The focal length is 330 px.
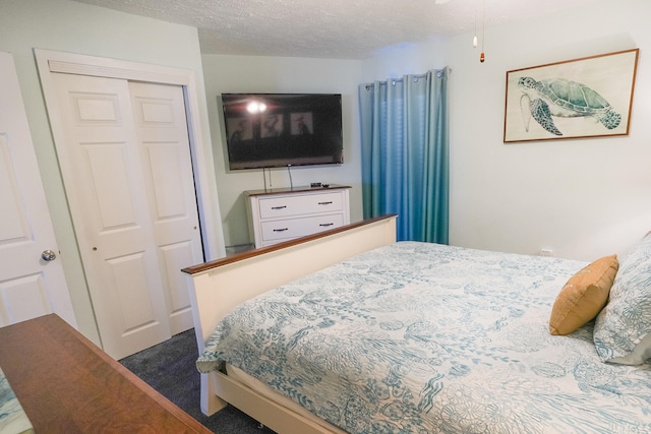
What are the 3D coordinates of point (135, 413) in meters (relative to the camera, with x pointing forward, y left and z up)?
(0.74, 0.43, -0.44)

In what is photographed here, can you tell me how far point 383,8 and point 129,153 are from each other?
213cm

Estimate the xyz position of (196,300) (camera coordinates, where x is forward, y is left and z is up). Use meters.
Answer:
(1.59, 0.63, -0.41)

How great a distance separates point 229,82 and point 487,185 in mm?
2860

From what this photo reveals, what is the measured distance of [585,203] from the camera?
2.71 m

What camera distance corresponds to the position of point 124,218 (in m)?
2.33

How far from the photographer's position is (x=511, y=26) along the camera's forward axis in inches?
112

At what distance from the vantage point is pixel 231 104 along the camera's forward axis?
327cm

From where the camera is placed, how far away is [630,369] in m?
1.02

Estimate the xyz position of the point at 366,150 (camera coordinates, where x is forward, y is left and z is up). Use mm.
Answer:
(3994, -504, 809)

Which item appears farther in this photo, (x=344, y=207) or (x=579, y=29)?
(x=344, y=207)

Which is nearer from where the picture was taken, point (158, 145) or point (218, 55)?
point (158, 145)

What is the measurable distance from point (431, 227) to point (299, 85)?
2177 millimetres

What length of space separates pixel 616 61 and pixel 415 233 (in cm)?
216

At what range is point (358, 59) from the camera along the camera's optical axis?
12.6 ft

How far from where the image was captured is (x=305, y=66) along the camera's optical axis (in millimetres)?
3730

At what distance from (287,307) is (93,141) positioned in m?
1.75

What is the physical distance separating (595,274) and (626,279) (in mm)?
100

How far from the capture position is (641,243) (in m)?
1.51

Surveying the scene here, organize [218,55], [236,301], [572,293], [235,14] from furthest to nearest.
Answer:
[218,55], [235,14], [236,301], [572,293]

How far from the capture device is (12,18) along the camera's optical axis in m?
1.81

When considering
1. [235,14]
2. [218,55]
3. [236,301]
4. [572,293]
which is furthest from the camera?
[218,55]

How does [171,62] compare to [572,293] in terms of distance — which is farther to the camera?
[171,62]
